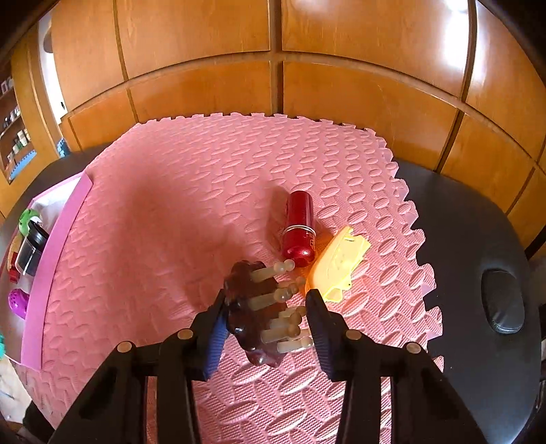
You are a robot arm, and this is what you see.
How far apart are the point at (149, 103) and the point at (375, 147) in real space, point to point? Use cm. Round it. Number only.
52
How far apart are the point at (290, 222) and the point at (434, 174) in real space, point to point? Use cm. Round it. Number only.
33
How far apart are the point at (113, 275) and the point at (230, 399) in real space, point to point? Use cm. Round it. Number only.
15
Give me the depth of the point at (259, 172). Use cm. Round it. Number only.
25
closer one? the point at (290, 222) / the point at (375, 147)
point at (290, 222)
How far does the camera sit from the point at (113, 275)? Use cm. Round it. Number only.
16
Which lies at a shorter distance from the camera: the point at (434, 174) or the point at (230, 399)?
point at (230, 399)
